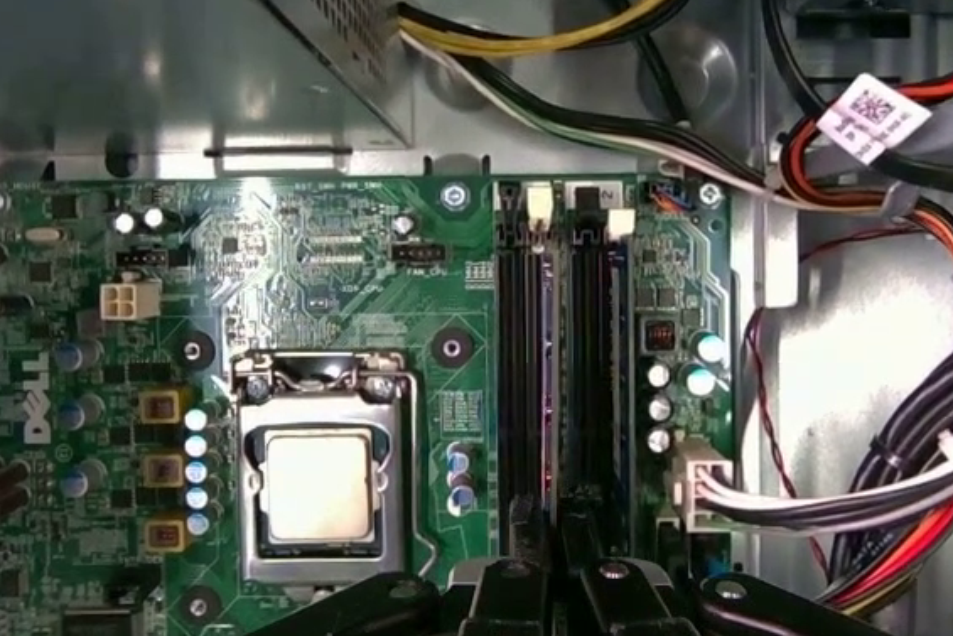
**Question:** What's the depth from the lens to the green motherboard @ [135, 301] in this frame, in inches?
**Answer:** About 7.2 in.

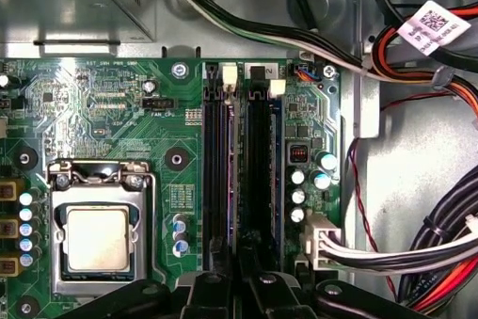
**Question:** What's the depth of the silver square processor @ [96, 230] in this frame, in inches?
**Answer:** About 7.0 in.

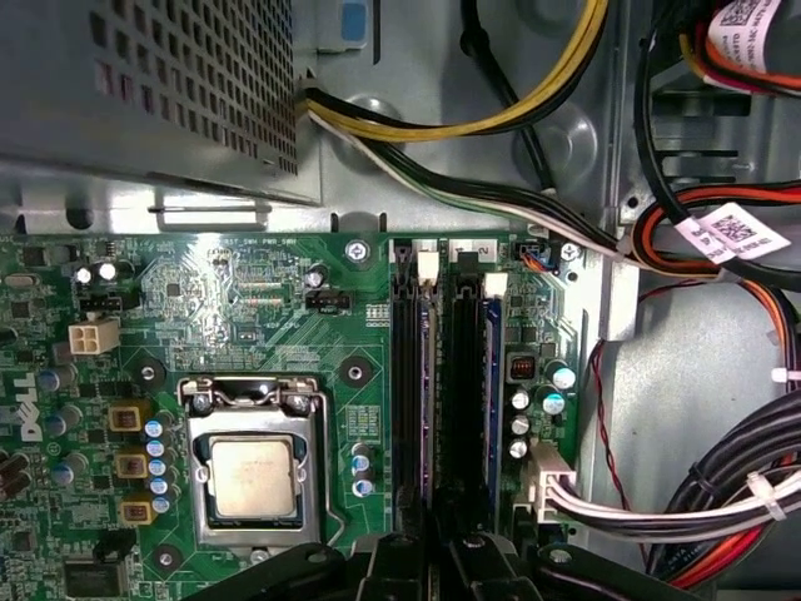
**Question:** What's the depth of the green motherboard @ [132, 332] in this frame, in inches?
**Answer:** About 7.0 in.

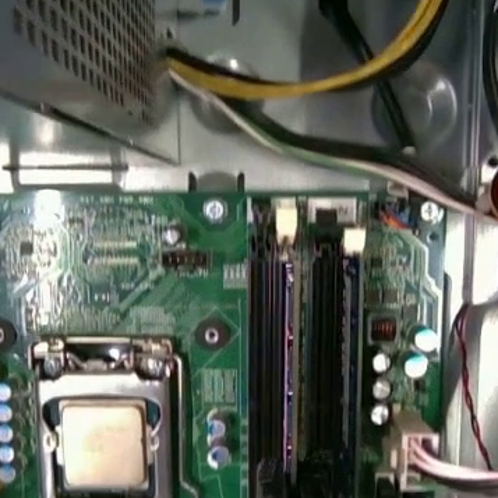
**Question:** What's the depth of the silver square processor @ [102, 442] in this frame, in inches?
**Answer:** About 7.6 in.

